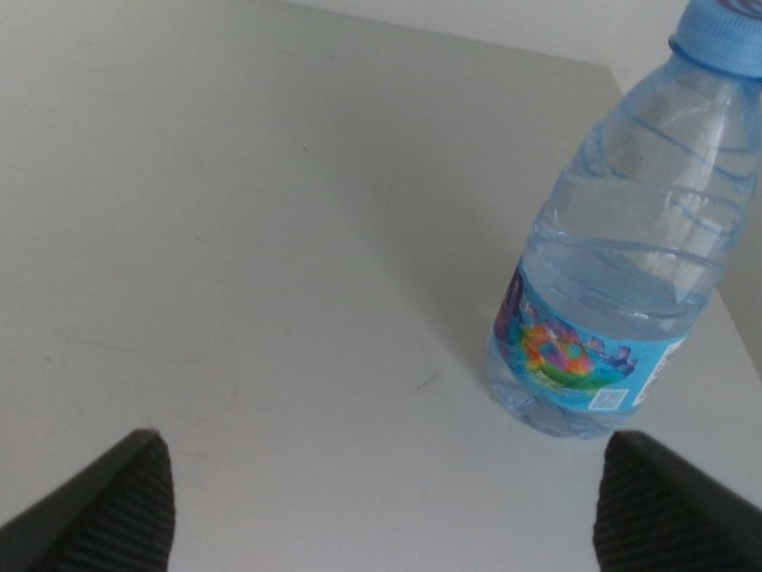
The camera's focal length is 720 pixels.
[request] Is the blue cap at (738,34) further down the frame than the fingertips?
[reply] No.
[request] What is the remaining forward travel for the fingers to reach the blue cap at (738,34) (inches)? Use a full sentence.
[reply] The fingertips would draw level with the blue cap at (738,34) after a forward move of 4.2in.
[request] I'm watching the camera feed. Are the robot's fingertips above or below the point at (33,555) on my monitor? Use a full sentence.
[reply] In the image, the robot's fingertips are above the point at (33,555).
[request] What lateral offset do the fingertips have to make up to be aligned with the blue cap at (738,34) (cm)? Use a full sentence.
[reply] The side offset from the fingertips to the blue cap at (738,34) works out to 9.7cm right.
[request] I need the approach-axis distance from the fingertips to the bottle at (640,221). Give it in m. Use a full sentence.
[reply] Measured along the approach axis, the fingertips are short of the bottle at (640,221) by 0.119m.
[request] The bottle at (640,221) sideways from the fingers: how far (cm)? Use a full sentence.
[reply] Measured sideways from the fingers, the position of the bottle at (640,221) is 8.3cm right.
